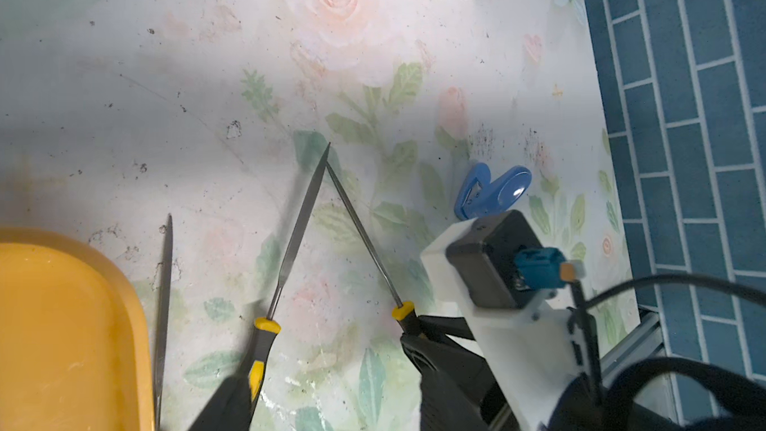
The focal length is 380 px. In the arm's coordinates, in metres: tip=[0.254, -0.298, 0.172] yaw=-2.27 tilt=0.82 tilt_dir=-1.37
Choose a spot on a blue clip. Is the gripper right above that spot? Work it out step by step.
Blue clip: pixel (490, 189)
Where the gripper would land: (187, 288)
Error right in the image ≈ 0.249 m
Error up in the image ≈ 0.063 m
Image right, in the arm's axes = (cos(yaw), sin(yaw)) = (cos(-2.27), sin(-2.27)) = (-0.644, -0.765)
Image up, in the arm's axes = (-sin(yaw), cos(yaw)) = (0.765, -0.644)
Move = error right · image right + error up · image up = 0.249 · (-0.644, -0.765) + 0.063 · (0.765, -0.644) = (-0.112, -0.231) m
New position = tip + move = (0.254, -0.298) + (-0.112, -0.231) = (0.142, -0.529) m
Length of the move = √((-0.112)² + (-0.231)²) = 0.257 m
Lined up (within 0.02 m)? 0.257 ≥ 0.02, so no
